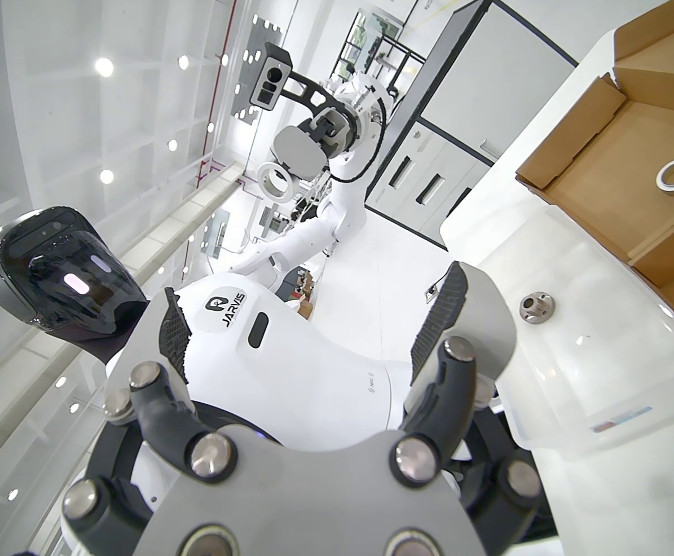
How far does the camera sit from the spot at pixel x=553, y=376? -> 398 millimeters.
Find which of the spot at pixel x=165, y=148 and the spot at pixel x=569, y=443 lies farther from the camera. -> The spot at pixel x=165, y=148.
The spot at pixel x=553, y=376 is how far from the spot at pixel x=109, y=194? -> 5324 millimeters.
